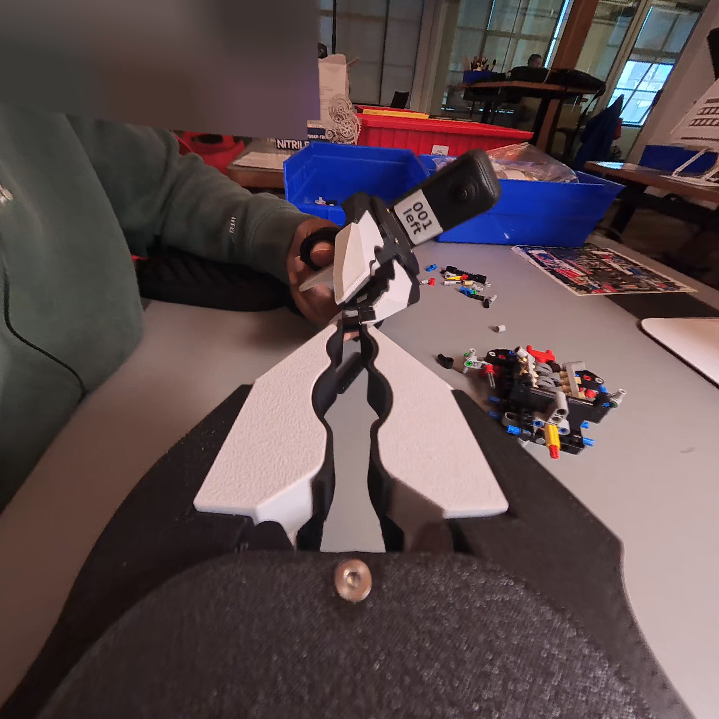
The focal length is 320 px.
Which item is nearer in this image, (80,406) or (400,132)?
(80,406)

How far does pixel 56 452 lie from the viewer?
0.196m

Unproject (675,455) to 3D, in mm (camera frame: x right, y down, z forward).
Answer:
(228, 69, 234)

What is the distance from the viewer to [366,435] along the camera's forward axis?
22.5 centimetres

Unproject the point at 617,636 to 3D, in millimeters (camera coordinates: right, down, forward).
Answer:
(38, 41, 48)

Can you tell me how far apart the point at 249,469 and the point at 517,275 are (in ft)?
1.606

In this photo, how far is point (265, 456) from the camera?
74 millimetres

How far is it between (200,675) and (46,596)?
0.172 meters

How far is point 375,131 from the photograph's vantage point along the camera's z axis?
0.721m

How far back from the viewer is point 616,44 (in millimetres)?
4369

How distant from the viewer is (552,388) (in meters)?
0.235

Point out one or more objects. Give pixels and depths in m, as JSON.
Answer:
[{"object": "printed sheet", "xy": [600, 269], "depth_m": 0.504}, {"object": "half-built model", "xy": [543, 395], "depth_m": 0.215}]

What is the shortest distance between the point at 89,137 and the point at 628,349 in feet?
1.867

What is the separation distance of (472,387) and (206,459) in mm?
239

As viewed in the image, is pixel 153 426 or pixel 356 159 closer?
pixel 153 426

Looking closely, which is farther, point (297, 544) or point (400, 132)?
point (400, 132)

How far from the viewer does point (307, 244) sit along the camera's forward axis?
22.8cm

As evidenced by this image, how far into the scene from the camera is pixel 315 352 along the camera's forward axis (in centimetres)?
11.0
